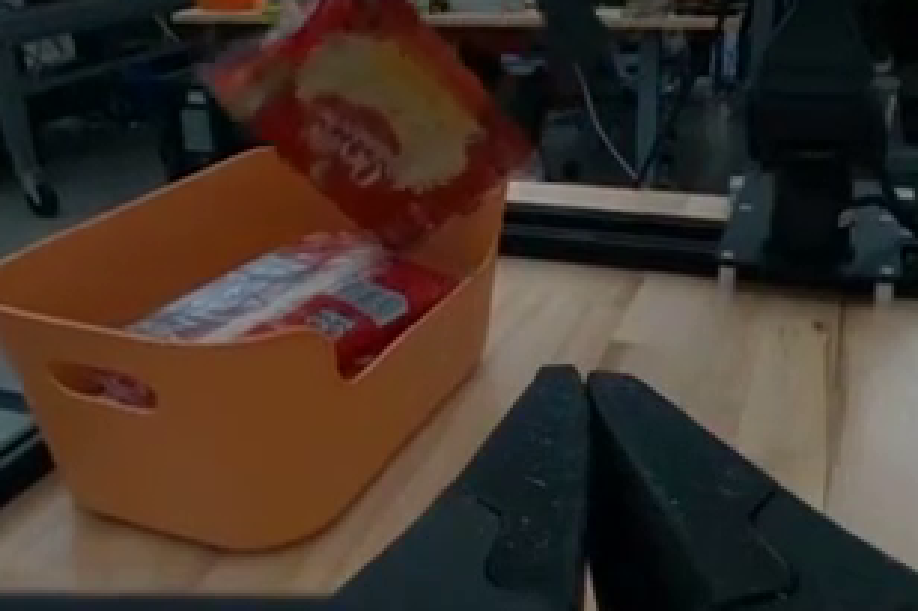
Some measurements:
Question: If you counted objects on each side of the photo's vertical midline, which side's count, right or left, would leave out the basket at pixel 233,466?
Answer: right

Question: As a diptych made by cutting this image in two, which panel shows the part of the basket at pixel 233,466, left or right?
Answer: left

